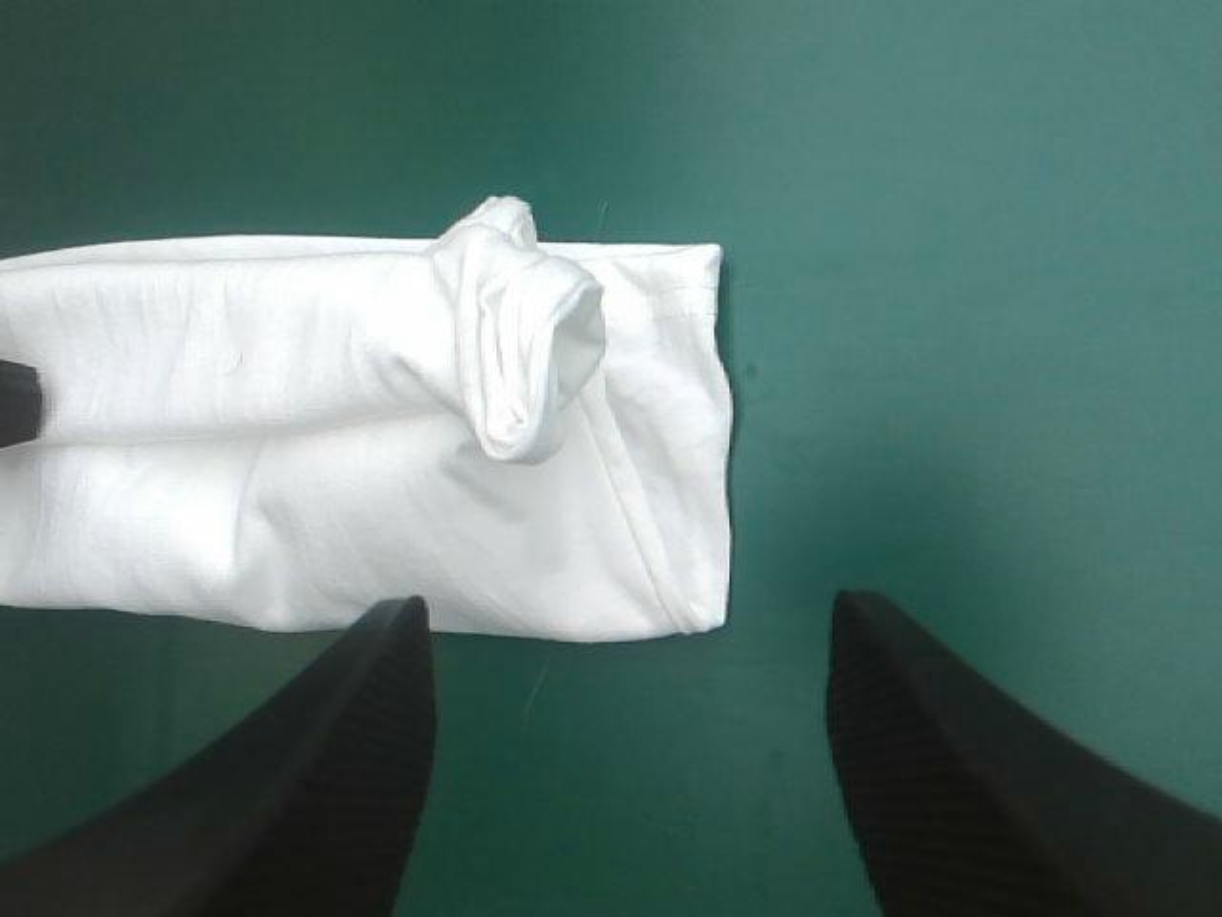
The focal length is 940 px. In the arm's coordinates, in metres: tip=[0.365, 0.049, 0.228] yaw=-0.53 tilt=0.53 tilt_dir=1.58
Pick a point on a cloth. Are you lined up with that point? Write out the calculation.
Cloth: at (302, 428)
Where the gripper would land: (766, 576)
Error right in the image ≈ -0.138 m
Error up in the image ≈ 0.041 m
Image right, in the arm's axes = (cos(yaw), sin(yaw)) = (cos(-0.53), sin(-0.53)) = (0.863, -0.506)
Image up, in the arm's axes = (-sin(yaw), cos(yaw)) = (0.506, 0.863)
Move = error right * image right + error up * image up = -0.138 * (0.863, -0.506) + 0.041 * (0.506, 0.863) = (-0.098, 0.105) m
Target = tip + move = (0.365, 0.049) + (-0.098, 0.105) = (0.267, 0.154) m
Distance to move = sqrt((-0.098)^2 + 0.105^2) = 0.144 m
Lined up (within 0.02 m)? 0.144 >= 0.02, so no
